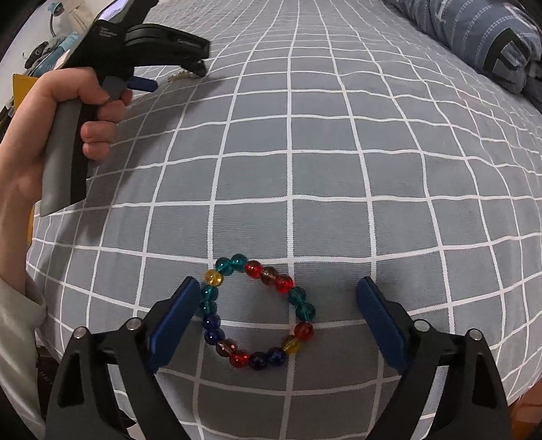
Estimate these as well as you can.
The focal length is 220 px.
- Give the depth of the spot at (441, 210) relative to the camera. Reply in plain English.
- 11.4 cm.
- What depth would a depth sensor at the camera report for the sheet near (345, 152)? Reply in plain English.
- Estimated at 14.1 cm.
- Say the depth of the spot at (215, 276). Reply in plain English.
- About 11.7 cm from the camera.
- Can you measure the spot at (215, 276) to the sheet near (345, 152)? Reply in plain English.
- ~11.8 cm
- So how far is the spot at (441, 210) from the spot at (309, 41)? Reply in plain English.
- Best guess: 27.4 cm.
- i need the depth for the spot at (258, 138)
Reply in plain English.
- Estimated at 15.5 cm.
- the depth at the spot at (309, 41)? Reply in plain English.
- 22.3 cm.
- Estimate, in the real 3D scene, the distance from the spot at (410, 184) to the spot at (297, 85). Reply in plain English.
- approx 13.5 cm
